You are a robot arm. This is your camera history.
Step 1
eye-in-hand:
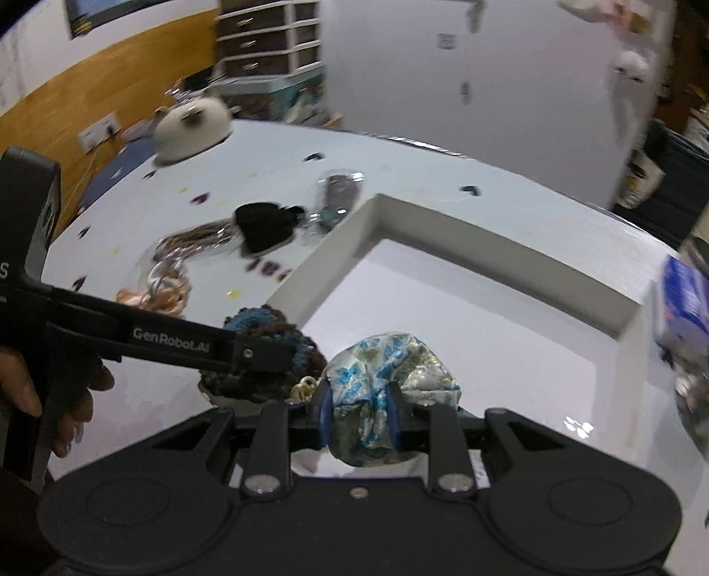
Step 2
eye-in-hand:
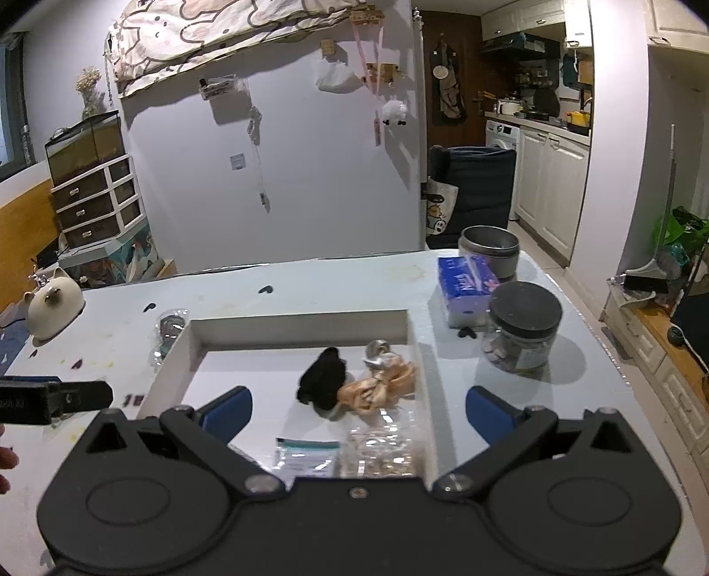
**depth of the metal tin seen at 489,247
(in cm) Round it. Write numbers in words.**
fifty-six centimetres

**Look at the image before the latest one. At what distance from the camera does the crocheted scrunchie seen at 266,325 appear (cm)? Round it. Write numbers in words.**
twenty-one centimetres

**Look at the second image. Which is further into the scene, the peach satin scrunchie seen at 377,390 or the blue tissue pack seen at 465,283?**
the blue tissue pack

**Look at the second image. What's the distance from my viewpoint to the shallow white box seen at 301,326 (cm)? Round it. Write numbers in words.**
forty-four centimetres

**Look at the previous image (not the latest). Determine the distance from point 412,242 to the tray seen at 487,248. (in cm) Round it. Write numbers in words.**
nine centimetres

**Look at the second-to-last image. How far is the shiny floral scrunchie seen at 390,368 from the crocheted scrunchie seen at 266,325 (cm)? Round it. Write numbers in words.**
eleven centimetres

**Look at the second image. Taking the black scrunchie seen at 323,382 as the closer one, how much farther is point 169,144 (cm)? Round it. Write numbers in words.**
sixty-three centimetres

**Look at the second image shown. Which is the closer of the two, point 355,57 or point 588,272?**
point 355,57

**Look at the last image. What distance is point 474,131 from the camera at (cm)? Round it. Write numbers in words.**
two hundred seventy-nine centimetres

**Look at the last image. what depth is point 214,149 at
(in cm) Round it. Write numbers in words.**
one hundred four centimetres

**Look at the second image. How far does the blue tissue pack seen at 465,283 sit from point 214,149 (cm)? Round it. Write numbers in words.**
one hundred seven centimetres

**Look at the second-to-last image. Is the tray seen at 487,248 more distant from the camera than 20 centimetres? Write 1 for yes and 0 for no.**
1

